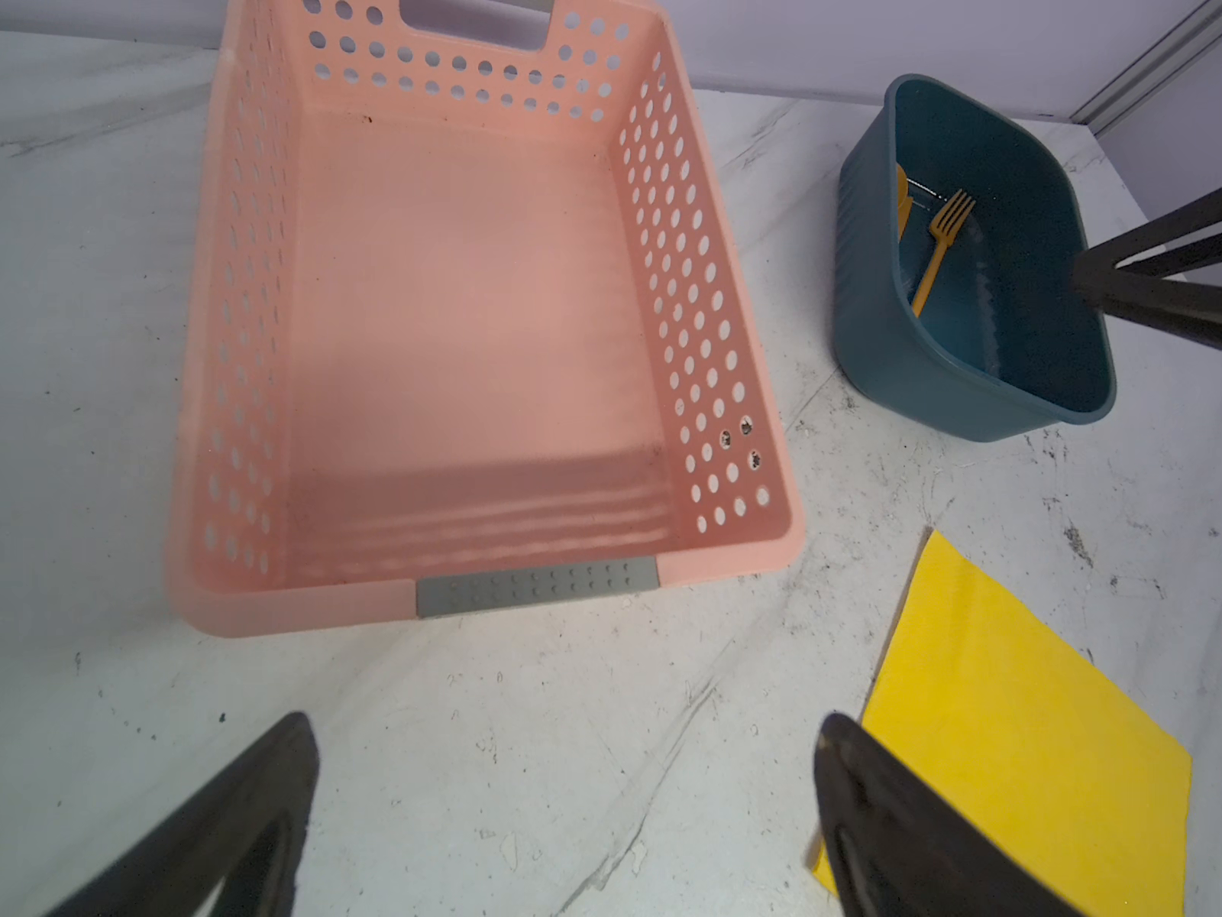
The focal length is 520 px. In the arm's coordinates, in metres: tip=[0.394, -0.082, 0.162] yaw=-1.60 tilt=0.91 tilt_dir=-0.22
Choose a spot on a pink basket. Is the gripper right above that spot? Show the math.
Pink basket: pixel (480, 415)
Spot straight below the gripper: (489, 721)
Gap right in the image: about -0.013 m
Gap up in the image: about 0.133 m
Image right, in the arm's axes = (cos(yaw), sin(yaw)) = (cos(-1.60), sin(-1.60)) = (-0.029, -1.000)
Image up, in the arm's axes = (-sin(yaw), cos(yaw)) = (1.000, -0.029)
Move = gap right * image right + gap up * image up = -0.013 * (-0.029, -1.000) + 0.133 * (1.000, -0.029) = (0.133, 0.009) m
New position = tip + move = (0.394, -0.082) + (0.133, 0.009) = (0.527, -0.073) m
Distance to move = sqrt(0.133^2 + 0.009^2) = 0.133 m
Lined up (within 0.02 m)? 0.133 >= 0.02, so no
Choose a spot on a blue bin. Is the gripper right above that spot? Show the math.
Blue bin: pixel (1000, 387)
Spot straight below the gripper: (489, 721)
Gap right in the image: about 0.270 m
Gap up in the image: about 0.154 m
Image right, in the arm's axes = (cos(yaw), sin(yaw)) = (cos(-1.60), sin(-1.60)) = (-0.029, -1.000)
Image up, in the arm's axes = (-sin(yaw), cos(yaw)) = (1.000, -0.029)
Move = gap right * image right + gap up * image up = 0.270 * (-0.029, -1.000) + 0.154 * (1.000, -0.029) = (0.146, -0.274) m
New position = tip + move = (0.394, -0.082) + (0.146, -0.274) = (0.540, -0.356) m
Distance to move = sqrt(0.146^2 + (-0.274)^2) = 0.310 m
Lined up (within 0.02 m)? 0.310 >= 0.02, so no
